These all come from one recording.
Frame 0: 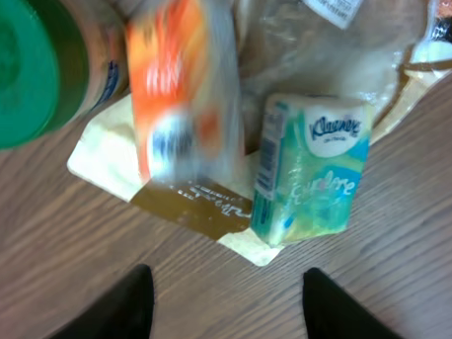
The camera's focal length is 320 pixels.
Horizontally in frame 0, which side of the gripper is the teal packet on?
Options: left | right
right
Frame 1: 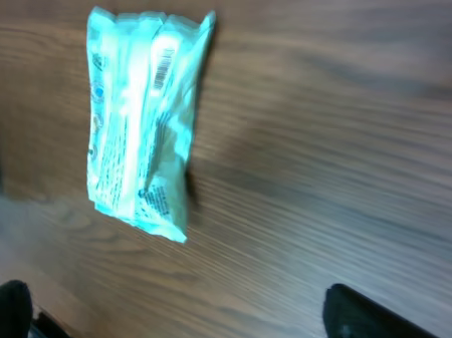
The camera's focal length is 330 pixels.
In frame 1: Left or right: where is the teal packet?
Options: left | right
left
